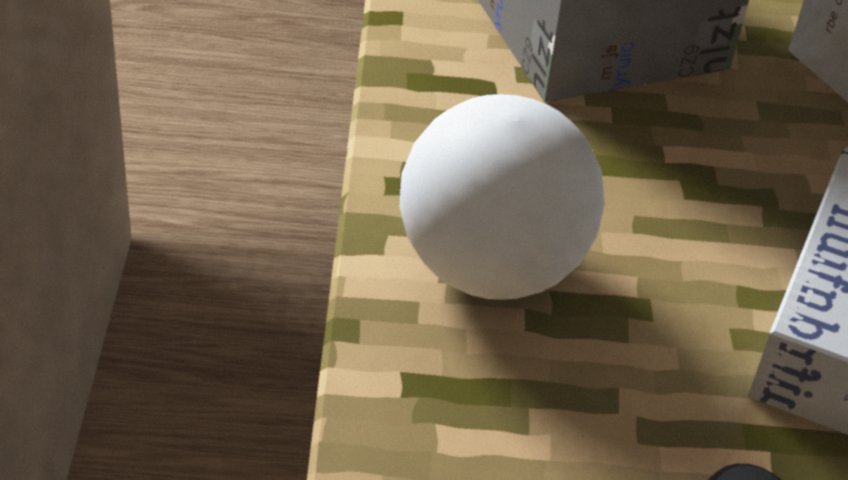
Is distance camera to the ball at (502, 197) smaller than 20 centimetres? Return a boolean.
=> false
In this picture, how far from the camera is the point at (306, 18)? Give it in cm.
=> 163.6 centimetres
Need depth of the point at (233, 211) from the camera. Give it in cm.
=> 140.1 centimetres
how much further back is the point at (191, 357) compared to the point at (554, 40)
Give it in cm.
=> 79.9 centimetres
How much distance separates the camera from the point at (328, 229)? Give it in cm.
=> 139.3 centimetres
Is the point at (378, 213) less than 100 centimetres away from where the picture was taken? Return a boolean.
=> true
